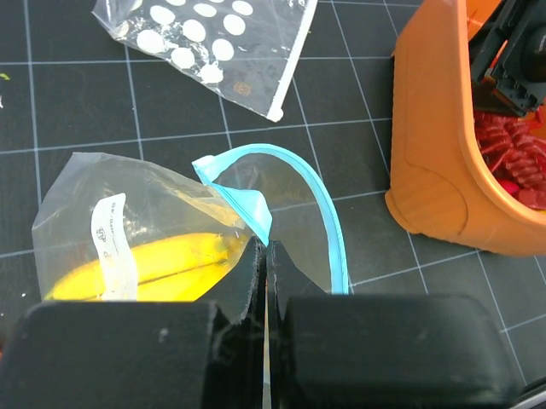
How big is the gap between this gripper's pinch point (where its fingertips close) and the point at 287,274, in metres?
0.047

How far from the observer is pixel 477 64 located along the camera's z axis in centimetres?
34.0

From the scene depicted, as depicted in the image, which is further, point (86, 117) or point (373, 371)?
point (86, 117)

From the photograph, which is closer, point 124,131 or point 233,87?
point 124,131

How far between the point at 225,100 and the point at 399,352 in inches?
16.99

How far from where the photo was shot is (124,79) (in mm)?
400

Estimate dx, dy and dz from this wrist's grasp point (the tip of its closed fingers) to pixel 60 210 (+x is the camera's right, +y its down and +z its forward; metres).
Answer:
(-0.213, -0.015, 0.187)

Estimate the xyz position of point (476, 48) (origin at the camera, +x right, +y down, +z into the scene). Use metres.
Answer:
(0.217, -0.170, 0.355)

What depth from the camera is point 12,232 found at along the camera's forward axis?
32.4 cm

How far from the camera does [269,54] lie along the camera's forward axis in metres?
0.460

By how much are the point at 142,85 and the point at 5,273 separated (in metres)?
0.248

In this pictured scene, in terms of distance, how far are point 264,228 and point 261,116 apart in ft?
1.048

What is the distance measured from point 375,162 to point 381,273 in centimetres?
15.4

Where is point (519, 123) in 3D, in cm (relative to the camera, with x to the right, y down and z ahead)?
(32.1, -10.9, 43.2)

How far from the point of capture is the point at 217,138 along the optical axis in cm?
41.0

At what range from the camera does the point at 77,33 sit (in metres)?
0.400

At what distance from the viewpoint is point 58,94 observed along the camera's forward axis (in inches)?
14.71

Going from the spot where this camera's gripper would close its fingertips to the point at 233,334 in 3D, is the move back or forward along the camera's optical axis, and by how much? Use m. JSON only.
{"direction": "back", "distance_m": 0.105}

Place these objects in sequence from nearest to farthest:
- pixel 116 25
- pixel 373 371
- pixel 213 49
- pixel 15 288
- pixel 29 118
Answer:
pixel 373 371 < pixel 15 288 < pixel 29 118 < pixel 116 25 < pixel 213 49

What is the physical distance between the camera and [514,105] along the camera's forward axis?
13.77 inches

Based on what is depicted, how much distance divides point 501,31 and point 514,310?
36.0cm

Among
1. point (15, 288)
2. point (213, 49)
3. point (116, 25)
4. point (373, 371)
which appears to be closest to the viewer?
point (373, 371)

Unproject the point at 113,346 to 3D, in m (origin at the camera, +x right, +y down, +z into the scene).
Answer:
(-0.015, 0.013, 0.032)

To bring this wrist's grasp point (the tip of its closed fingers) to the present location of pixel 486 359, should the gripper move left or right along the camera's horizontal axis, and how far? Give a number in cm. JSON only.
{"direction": "right", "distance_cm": 2.3}

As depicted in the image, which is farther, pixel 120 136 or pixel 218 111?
pixel 218 111

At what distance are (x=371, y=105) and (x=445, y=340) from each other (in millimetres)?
505

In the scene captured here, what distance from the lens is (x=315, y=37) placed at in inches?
19.69
